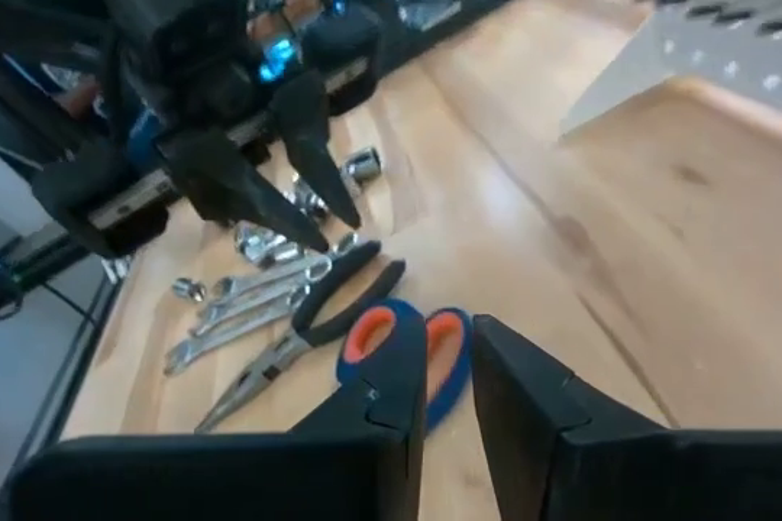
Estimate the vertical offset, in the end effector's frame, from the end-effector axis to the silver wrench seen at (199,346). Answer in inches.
Move 4.8 in down.
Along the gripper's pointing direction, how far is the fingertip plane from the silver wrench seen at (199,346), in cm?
19.6 cm.
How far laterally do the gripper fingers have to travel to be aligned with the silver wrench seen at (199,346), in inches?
Looks like 6.7 in left.
